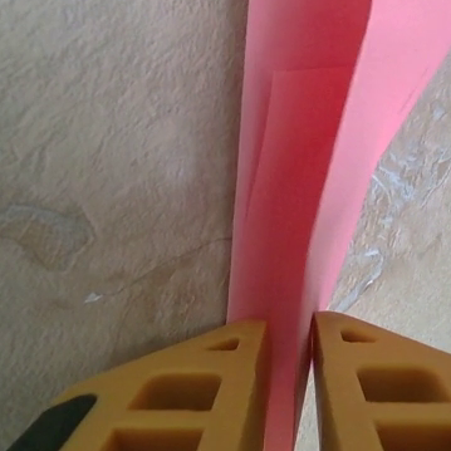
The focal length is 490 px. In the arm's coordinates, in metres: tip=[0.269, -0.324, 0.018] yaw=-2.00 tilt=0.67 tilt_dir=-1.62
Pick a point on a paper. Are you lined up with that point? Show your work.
Paper: pixel (318, 109)
Where the gripper would land, going straight down: (285, 335)
Error right in the image: about 0.004 m
Error up in the image: about 0.044 m
Image right, in the arm's axes = (cos(yaw), sin(yaw)) = (cos(-2.00), sin(-2.00)) = (-0.416, -0.909)
Image up, in the arm's axes = (-sin(yaw), cos(yaw)) = (0.909, -0.416)
Move = error right * image right + error up * image up = 0.004 * (-0.416, -0.909) + 0.044 * (0.909, -0.416) = (0.038, -0.022) m
Goal = tip + move = (0.269, -0.324) + (0.038, -0.022) = (0.307, -0.346) m
Distance to move = sqrt(0.038^2 + (-0.022)^2) = 0.044 m
Lined up (within 0.02 m)? 0.044 >= 0.02, so no
